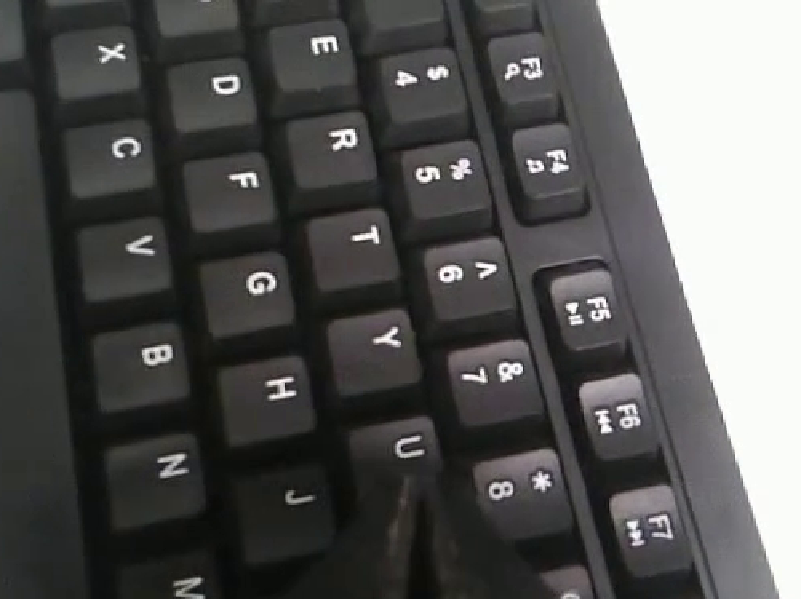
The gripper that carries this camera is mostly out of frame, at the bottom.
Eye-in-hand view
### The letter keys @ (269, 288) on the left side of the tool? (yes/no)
Yes.

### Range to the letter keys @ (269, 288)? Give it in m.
0.133

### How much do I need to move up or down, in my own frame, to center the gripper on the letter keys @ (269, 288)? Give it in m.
up: 0.037

